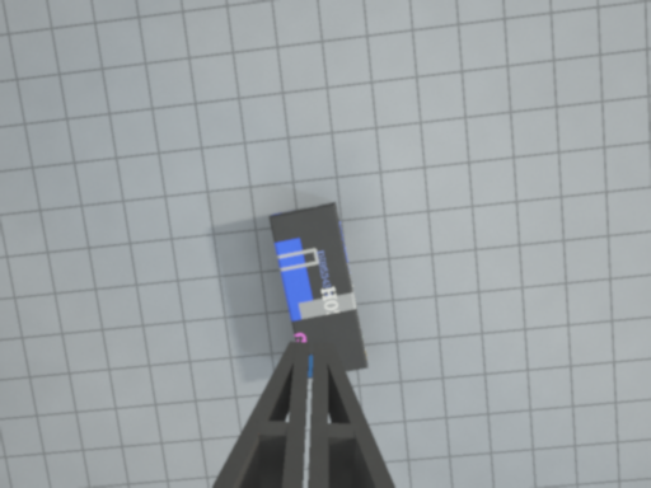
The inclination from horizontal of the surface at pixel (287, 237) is 0°.
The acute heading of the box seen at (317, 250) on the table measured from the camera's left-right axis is 78°.
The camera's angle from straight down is 7°.
